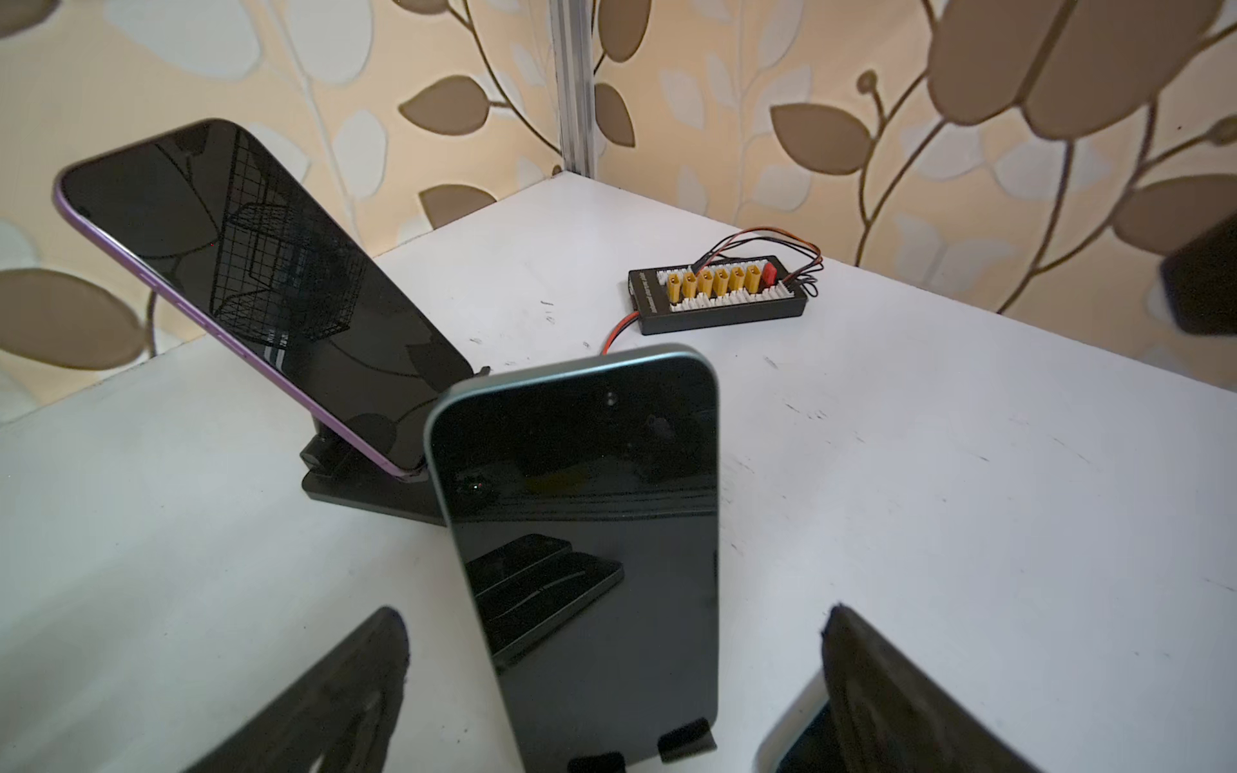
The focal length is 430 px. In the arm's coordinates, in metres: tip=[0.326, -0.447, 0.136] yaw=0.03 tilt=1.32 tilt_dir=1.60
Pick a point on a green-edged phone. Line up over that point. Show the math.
Green-edged phone: at (582, 534)
Where the gripper would land: (616, 739)
Error right in the picture ≈ -0.008 m
Error up in the picture ≈ 0.025 m
Picture right, in the arm's axes = (cos(yaw), sin(yaw)) = (cos(0.03), sin(0.03)) = (1.000, 0.030)
Picture up, in the arm's axes = (-sin(yaw), cos(yaw)) = (-0.030, 1.000)
Move = error right × picture right + error up × picture up = -0.008 × (1.000, 0.030) + 0.025 × (-0.030, 1.000) = (-0.009, 0.025) m
Goal = tip + move = (0.326, -0.447) + (-0.009, 0.025) = (0.317, -0.422) m
Length of the move = √((-0.009)² + 0.025²) = 0.027 m
Lined up before the move (within 0.02 m)? 0.027 ≥ 0.02, so no
